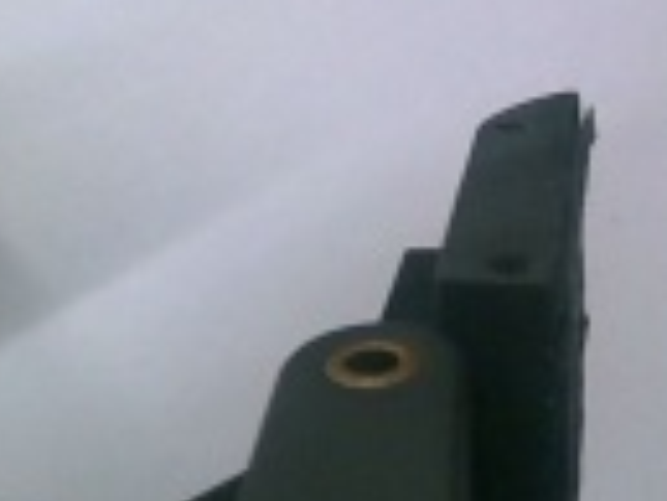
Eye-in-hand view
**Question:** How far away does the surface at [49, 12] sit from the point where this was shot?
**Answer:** 0.346 metres

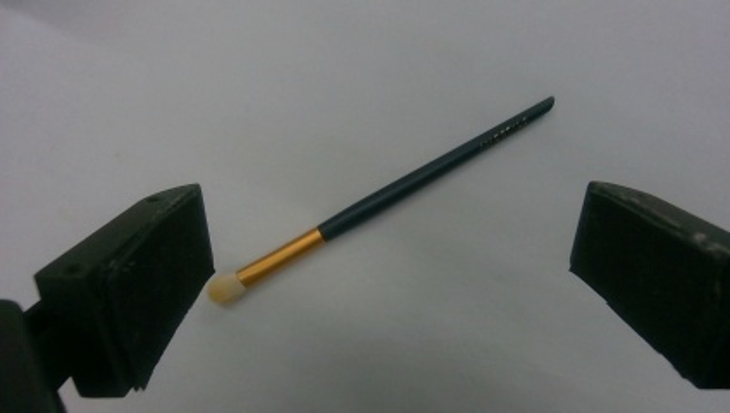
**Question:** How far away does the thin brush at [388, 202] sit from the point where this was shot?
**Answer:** 0.153 metres

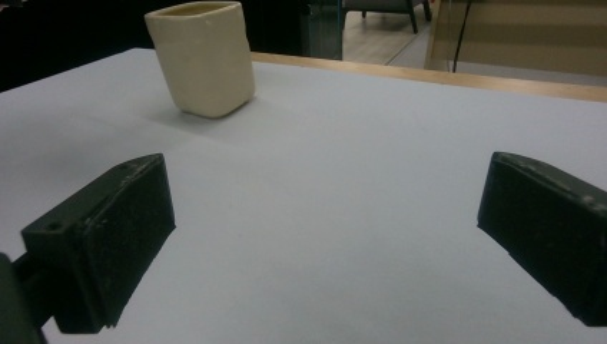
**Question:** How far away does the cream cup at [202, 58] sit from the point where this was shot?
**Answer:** 0.306 metres

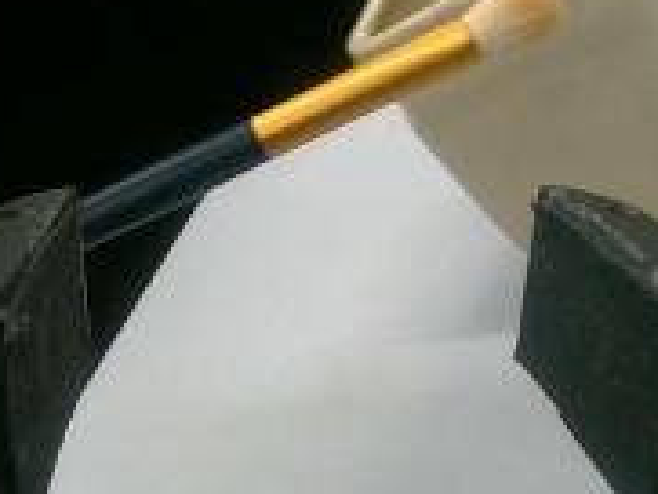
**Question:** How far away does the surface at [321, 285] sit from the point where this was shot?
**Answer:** 0.396 metres

